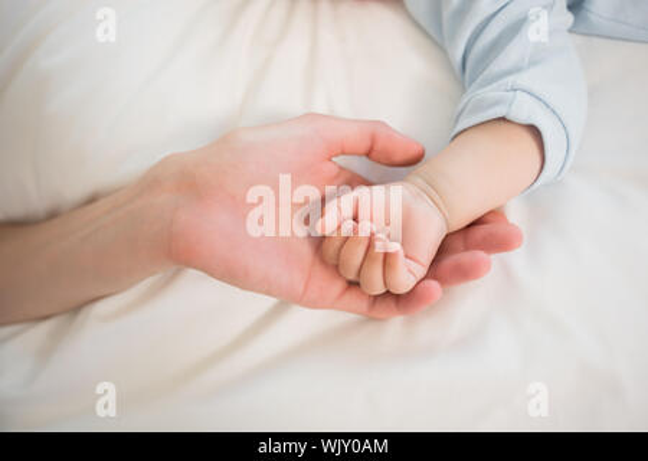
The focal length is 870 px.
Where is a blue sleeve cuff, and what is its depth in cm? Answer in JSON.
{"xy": [522, 115], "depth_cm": 39.9}
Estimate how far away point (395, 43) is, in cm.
45.0
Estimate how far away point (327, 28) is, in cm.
45.8
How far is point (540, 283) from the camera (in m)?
0.390
